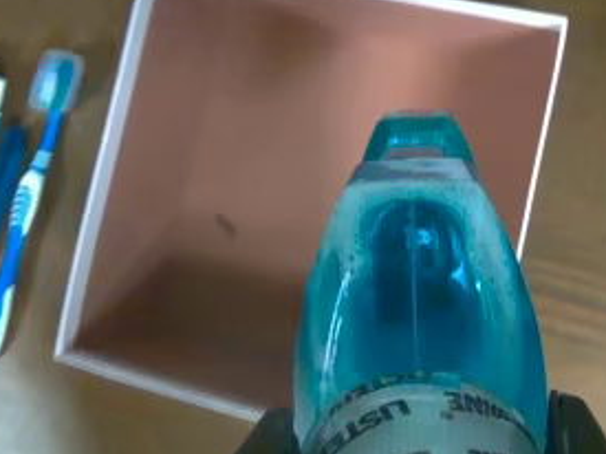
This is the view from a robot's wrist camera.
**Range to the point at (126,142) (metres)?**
0.346

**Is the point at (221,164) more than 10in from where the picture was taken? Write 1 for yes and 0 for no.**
1

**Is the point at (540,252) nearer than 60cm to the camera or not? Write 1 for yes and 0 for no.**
1

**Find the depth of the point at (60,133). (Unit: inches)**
17.8

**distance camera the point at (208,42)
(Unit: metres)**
0.409

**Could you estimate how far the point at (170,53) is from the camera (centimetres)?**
36.7

